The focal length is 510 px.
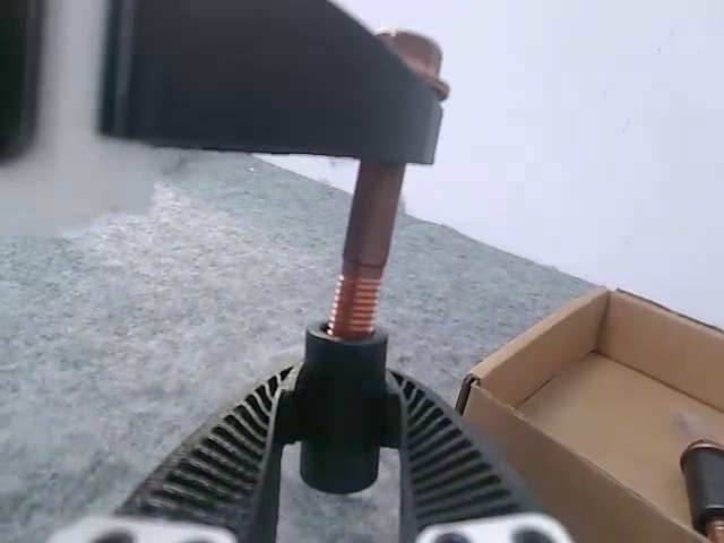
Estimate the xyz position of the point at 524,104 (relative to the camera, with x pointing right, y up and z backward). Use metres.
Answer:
(0.123, 0.137, -0.417)

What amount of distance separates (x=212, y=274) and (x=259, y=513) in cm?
26.3

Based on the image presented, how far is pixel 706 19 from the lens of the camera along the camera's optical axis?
1.098 feet

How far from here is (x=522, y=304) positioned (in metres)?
0.35

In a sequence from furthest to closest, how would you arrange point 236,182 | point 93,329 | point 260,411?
point 236,182, point 93,329, point 260,411

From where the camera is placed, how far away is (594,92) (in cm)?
38.5

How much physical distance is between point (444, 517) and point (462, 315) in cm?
25.0

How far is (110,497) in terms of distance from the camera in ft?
0.56

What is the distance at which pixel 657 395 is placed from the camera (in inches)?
10.58

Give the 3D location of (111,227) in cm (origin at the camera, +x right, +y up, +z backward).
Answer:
(-18.9, 3.2, -37.0)

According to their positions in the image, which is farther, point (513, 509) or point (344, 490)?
point (344, 490)

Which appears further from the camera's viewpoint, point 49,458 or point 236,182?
point 236,182

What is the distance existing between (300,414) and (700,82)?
36.7cm

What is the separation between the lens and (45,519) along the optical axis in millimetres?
159

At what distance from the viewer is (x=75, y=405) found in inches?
8.12

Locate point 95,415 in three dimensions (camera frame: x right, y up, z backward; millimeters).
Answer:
(-110, -57, -203)

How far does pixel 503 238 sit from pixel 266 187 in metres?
0.24

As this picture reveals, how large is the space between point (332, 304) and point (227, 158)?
349 millimetres

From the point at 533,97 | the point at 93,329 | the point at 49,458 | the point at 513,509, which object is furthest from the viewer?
the point at 533,97

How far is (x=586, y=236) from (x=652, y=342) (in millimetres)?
150

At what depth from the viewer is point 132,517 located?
0.07 meters

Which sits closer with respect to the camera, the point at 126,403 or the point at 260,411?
the point at 260,411

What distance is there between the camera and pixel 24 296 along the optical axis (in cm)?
27.2
